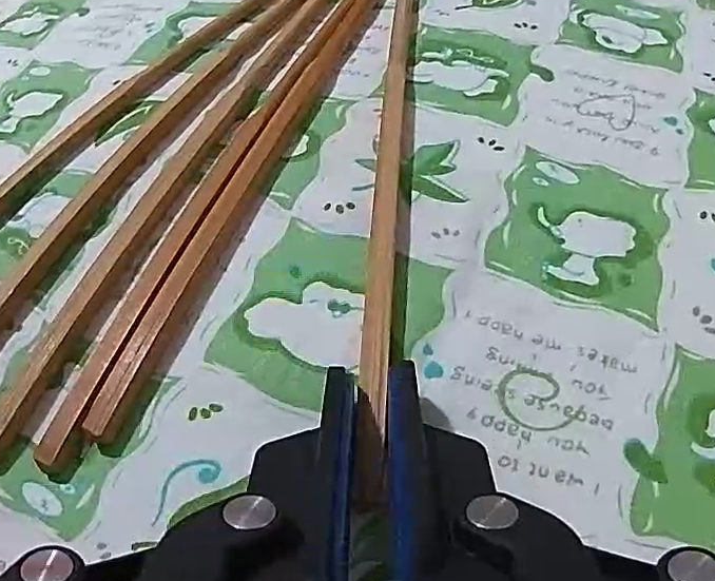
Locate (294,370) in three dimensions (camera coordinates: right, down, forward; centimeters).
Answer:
(-1.3, 1.7, 13.6)

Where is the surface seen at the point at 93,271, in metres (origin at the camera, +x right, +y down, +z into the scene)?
(-0.066, -0.004, 0.152)

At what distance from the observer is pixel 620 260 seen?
142 millimetres

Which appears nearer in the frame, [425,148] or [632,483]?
[632,483]

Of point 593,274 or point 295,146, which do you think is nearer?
point 593,274

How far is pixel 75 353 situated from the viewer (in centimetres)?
14.3

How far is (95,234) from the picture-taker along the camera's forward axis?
16.4 cm

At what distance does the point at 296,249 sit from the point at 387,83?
0.06m

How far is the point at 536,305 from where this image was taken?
0.14 metres

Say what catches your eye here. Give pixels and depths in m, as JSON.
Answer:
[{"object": "loose chopsticks", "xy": [182, 223], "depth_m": 0.159}]

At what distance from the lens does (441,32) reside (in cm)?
20.2

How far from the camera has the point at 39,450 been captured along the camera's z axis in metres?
0.12

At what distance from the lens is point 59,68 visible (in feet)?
0.70

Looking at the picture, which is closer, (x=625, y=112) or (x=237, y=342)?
(x=237, y=342)

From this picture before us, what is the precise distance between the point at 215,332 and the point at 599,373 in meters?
0.08

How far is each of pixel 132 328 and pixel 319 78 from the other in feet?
0.32

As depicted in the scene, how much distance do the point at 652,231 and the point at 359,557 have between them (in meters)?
0.10

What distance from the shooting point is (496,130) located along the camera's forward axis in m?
0.17
